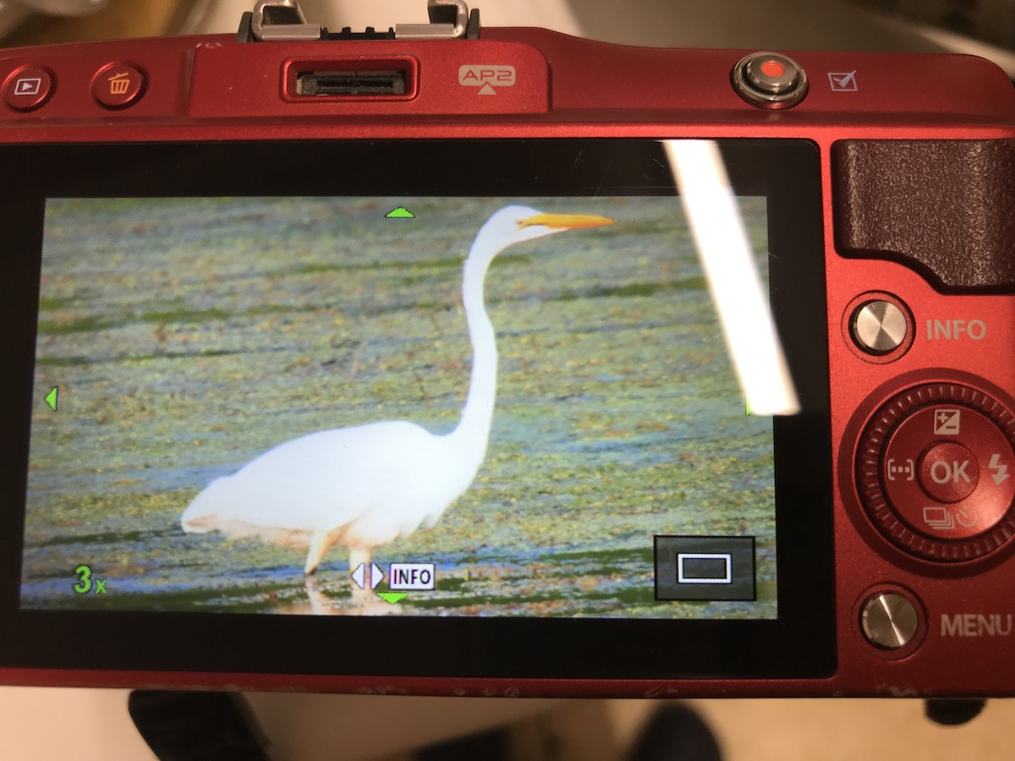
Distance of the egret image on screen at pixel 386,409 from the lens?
0.094 m
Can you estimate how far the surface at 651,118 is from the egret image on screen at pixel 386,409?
0.036 m
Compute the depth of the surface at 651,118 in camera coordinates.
0.096 m
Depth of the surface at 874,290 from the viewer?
0.094 m
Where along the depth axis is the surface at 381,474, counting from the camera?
0.094 m
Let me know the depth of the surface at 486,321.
0.094 m
